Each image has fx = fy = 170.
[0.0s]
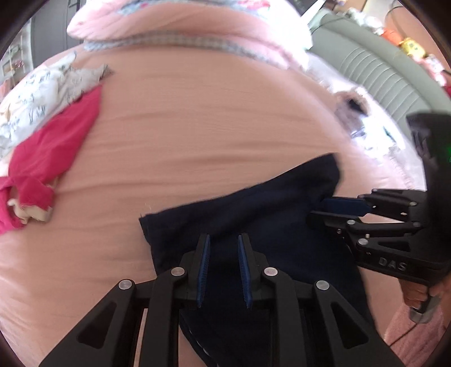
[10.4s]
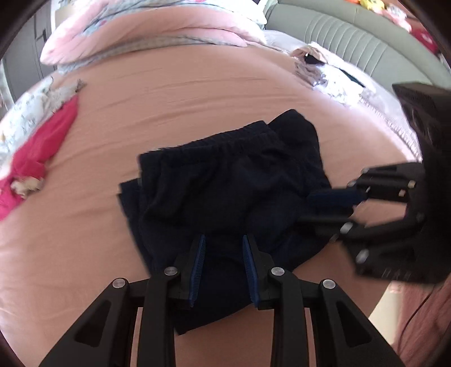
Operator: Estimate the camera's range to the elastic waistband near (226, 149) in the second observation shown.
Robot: The elastic waistband near (226, 149) in the second observation shown sits about 0.161 metres away.
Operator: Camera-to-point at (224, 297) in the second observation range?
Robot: 0.112 metres, roughly.
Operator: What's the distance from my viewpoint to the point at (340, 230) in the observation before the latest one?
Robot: About 0.123 metres.
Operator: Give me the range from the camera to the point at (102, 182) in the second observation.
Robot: It's about 0.154 metres away.
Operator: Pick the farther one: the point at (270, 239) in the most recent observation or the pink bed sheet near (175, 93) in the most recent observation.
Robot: The pink bed sheet near (175, 93) in the most recent observation is the more distant one.
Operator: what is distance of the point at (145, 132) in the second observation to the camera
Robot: I'd estimate 0.201 metres.
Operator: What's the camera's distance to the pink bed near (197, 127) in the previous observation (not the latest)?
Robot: Depth: 0.186 metres.
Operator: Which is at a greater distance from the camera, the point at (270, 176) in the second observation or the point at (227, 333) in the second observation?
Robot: The farther one is the point at (270, 176) in the second observation.
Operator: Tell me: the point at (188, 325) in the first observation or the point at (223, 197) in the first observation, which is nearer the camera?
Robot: The point at (188, 325) in the first observation is in front.
